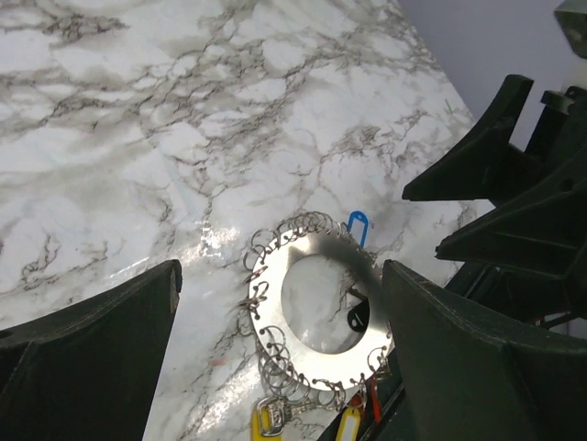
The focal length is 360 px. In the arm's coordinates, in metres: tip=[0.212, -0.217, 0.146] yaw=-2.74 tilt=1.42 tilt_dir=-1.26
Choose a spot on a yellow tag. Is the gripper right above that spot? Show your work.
Yellow tag: at (351, 415)
Spot straight below the gripper: (187, 332)
Error right in the image ≈ 0.146 m
Error up in the image ≈ -0.049 m
Image right, in the arm's axes = (cos(yaw), sin(yaw)) = (cos(-2.74), sin(-2.74)) = (-0.920, -0.391)
Image up, in the arm's axes = (-sin(yaw), cos(yaw)) = (0.391, -0.920)
Move = error right × image right + error up × image up = 0.146 × (-0.920, -0.391) + (-0.049) × (0.391, -0.920) = (-0.153, -0.012) m
Target = tip + move = (0.212, -0.217) + (-0.153, -0.012) = (0.059, -0.229) m
Length of the move = √((-0.153)² + (-0.012)²) = 0.153 m
Lined up (within 0.02 m)? 0.153 ≥ 0.02, so no
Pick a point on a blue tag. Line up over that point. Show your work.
Blue tag: at (359, 216)
Spot straight below the gripper: (187, 332)
Error right in the image ≈ 0.164 m
Error up in the image ≈ 0.140 m
Image right, in the arm's axes = (cos(yaw), sin(yaw)) = (cos(-2.74), sin(-2.74)) = (-0.920, -0.391)
Image up, in the arm's axes = (-sin(yaw), cos(yaw)) = (0.391, -0.920)
Move = error right × image right + error up × image up = 0.164 × (-0.920, -0.391) + 0.140 × (0.391, -0.920) = (-0.096, -0.193) m
Target = tip + move = (0.212, -0.217) + (-0.096, -0.193) = (0.116, -0.410) m
Length of the move = √((-0.096)² + (-0.193)²) = 0.216 m
Lined up before the move (within 0.02 m)? 0.216 ≥ 0.02, so no
